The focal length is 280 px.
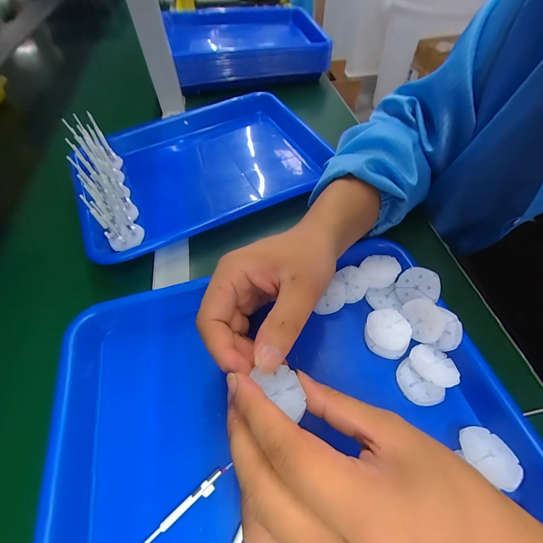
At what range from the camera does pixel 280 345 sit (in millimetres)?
162

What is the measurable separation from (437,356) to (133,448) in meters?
0.260

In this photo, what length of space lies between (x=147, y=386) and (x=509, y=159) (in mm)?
368

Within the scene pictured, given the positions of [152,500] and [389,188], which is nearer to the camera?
[152,500]

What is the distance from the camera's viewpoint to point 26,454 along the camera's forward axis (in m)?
0.480

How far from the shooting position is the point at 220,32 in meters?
0.612

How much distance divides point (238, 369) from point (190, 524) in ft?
0.392

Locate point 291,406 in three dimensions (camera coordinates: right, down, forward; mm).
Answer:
(12, 80, 163)

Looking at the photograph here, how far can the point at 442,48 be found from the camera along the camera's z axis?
54.55 inches

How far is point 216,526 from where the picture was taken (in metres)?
0.187

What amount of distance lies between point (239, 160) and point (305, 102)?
1.063 ft

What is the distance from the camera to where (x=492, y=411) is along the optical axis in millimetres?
216

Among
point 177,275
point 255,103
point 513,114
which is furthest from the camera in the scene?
point 255,103

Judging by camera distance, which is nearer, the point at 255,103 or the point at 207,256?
the point at 207,256

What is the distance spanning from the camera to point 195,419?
22.4cm

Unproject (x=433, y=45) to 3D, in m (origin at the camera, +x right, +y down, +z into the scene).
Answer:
(0.815, -1.136, 1.383)

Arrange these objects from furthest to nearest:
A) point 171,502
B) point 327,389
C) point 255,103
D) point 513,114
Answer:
point 255,103
point 513,114
point 171,502
point 327,389

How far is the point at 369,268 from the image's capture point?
0.910ft

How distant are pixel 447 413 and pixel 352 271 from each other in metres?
0.142

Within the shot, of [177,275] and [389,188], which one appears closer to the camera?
[389,188]

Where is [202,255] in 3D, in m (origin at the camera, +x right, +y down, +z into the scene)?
(-0.084, -0.020, 0.332)

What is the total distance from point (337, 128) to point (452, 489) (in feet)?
2.357

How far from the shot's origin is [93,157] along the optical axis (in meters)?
0.335
